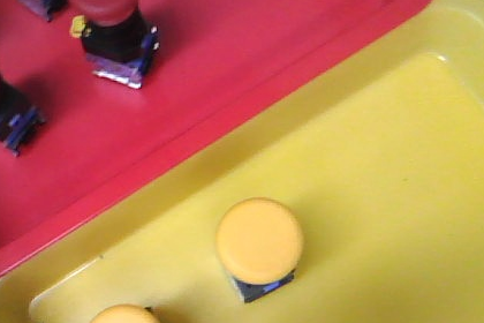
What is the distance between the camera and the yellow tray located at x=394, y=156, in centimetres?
32.6 cm
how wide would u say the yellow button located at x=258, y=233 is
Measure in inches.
1.5 in
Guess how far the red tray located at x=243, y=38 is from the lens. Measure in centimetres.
35.3 cm
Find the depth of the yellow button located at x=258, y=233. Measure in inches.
9.8 in
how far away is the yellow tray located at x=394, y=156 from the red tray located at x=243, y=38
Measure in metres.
0.116 m
